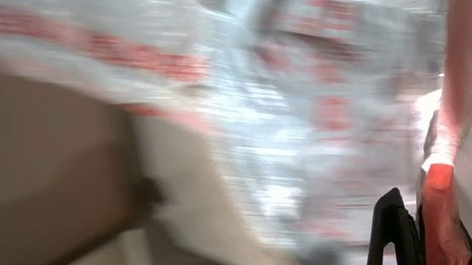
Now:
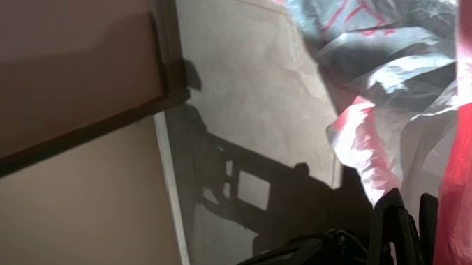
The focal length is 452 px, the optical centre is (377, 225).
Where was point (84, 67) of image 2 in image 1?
[43, 207]
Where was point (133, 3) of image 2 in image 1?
[95, 135]
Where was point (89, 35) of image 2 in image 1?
[48, 175]
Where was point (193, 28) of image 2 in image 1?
[158, 149]
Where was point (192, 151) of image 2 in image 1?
[165, 261]
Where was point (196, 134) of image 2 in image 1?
[169, 245]
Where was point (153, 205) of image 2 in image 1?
out of view
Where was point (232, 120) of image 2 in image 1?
[203, 234]
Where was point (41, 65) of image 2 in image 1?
out of view
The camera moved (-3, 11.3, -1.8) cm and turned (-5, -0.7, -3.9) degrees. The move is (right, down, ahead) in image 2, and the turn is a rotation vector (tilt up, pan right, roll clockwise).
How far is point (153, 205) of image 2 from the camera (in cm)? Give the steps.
Same point in image 1: out of view, so can't triangulate
Estimated depth: about 99.2 cm
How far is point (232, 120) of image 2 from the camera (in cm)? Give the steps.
Same point in image 1: (203, 234)
Lens distortion: small
With the camera's turn undone = (203, 234) rotated by (5, 0.7, 3.9) degrees = (210, 183)
Shift in y = 183 - 120 = 63 px
Pixels from centre = 183 - 225 = -42 px
Depth = (focal length * move down - pixels from centre * move ahead) / shift = (452 * 11.3 - (-42) * (-1.8)) / 63 = (5107.6 - 75.6) / 63 = 5032 / 63 = 79.9 cm
